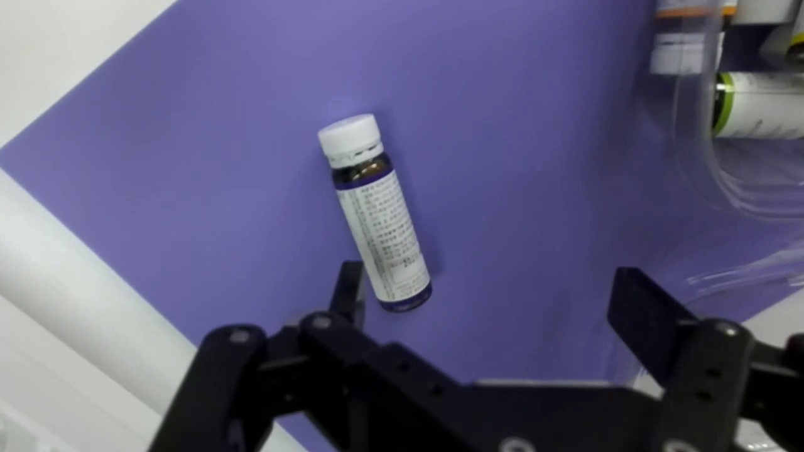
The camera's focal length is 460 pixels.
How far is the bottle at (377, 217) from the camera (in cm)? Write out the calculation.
Actual span ~ 8.1 cm
Opposite edges: (344, 119), (408, 310)
Apparent span = sqrt((408 - 344)**2 + (310 - 119)**2) = 201 px
Depth = focal length * actual span / apparent span = 460 * 8.1 / 201 = 18.5 cm
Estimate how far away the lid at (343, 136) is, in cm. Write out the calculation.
Actual span ~ 2.2 cm
Opposite edges: (321, 144), (377, 126)
Apparent span = sqrt((377 - 321)**2 + (144 - 126)**2) = 59 px
Depth = focal length * actual span / apparent span = 460 * 2.2 / 59 = 17.2 cm
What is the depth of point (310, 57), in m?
0.171
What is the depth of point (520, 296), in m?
0.216
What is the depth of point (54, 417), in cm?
19.2
